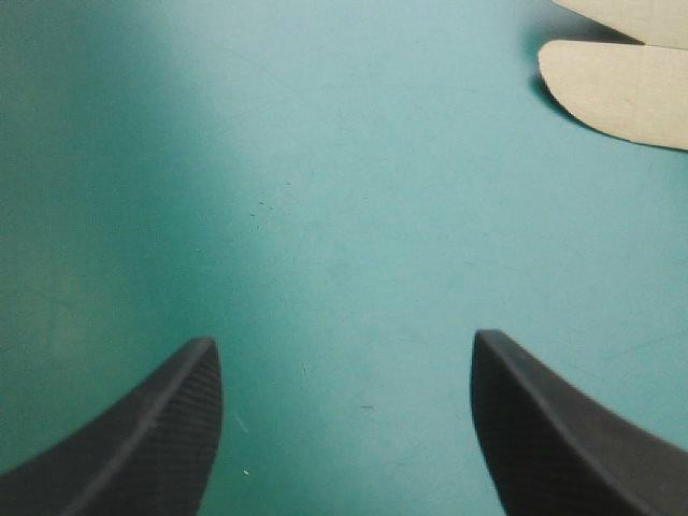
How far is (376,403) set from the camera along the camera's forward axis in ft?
1.194

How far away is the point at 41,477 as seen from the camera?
0.225 ft

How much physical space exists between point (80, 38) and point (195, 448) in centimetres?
56.0

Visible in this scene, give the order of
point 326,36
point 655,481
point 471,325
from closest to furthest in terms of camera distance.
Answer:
point 655,481 → point 471,325 → point 326,36

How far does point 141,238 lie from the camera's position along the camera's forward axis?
435 mm

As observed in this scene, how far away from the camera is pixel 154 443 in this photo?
84 millimetres

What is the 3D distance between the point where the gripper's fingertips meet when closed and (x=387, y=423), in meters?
0.259

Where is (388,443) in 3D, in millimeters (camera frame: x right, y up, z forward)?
(32, -140, 352)

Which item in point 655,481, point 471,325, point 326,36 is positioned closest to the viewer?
point 655,481

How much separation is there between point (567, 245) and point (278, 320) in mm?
226

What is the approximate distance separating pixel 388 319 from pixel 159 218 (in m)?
0.207

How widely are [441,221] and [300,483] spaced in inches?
8.52

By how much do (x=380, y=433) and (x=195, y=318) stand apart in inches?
6.24

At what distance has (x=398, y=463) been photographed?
34.6cm

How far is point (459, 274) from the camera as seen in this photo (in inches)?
15.88

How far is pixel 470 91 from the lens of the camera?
486 mm

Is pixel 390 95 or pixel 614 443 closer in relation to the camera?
pixel 614 443

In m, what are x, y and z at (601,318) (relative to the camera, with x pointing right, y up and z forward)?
(0.186, -0.062, 0.381)

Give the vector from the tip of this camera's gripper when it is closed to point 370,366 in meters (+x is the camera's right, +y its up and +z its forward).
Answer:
(0.020, -0.064, 0.256)

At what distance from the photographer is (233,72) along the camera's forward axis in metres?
0.516

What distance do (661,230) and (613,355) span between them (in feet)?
0.362

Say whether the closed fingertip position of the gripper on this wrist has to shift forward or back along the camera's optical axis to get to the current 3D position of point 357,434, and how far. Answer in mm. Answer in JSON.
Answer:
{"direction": "forward", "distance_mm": 235}

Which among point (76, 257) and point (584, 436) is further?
point (76, 257)

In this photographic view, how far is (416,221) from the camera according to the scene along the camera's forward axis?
1.403 feet

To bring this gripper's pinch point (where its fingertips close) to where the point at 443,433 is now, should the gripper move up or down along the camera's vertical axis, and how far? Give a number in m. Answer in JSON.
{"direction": "down", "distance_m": 0.102}

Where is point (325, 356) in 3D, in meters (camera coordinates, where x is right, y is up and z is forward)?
(-0.010, -0.090, 0.381)

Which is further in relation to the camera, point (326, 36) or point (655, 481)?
point (326, 36)
